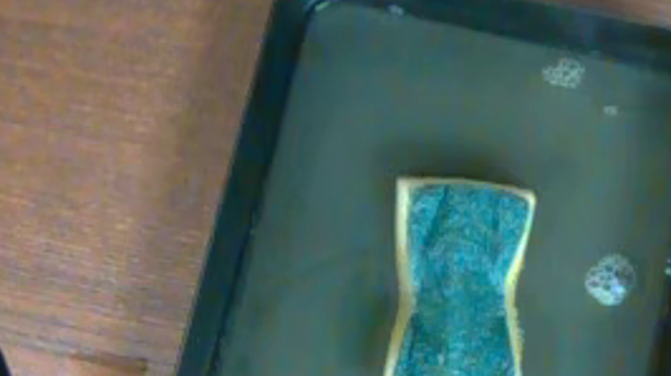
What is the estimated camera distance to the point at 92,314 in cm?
36.5

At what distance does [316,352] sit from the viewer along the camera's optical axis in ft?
1.14

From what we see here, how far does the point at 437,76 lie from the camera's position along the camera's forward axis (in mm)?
349

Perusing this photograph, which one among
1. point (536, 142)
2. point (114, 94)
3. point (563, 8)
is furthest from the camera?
point (114, 94)

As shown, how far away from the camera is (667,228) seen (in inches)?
13.09

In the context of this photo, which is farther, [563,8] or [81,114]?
[81,114]

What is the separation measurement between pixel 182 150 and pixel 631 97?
196 millimetres

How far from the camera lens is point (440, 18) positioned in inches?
13.73

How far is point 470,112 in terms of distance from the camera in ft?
1.14

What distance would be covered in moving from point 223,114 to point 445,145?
0.322 ft

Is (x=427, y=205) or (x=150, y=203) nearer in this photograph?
(x=427, y=205)

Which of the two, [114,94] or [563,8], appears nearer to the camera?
[563,8]

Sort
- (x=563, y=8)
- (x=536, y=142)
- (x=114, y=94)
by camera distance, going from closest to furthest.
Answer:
1. (x=563, y=8)
2. (x=536, y=142)
3. (x=114, y=94)

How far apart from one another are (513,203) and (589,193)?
3.8 centimetres

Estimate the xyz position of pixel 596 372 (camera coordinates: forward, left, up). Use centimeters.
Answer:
(33.2, -10.6, -7.4)

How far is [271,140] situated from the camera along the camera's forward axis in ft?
1.16

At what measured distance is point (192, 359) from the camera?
1.082 ft

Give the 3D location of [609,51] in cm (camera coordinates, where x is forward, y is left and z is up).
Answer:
(33.5, -11.7, 5.8)

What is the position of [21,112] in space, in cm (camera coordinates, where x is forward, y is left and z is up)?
(37.6, 13.7, 3.4)

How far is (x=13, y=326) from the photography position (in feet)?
1.21

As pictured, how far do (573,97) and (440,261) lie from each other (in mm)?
93

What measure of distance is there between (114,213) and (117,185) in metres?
0.01

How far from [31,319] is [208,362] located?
81 millimetres
